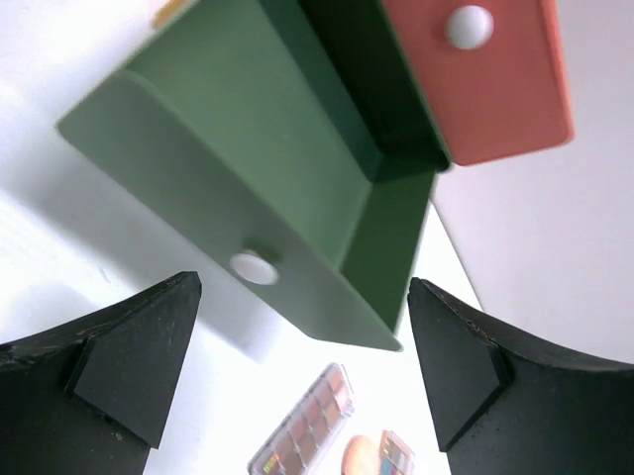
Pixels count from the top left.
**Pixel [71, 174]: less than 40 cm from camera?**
yes

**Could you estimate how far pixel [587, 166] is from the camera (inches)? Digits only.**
21.5

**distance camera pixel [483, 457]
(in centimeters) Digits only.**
8.5

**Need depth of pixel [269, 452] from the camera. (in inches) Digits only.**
11.3

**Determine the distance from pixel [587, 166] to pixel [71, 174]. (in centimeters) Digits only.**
62.3

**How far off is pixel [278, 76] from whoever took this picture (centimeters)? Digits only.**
23.6

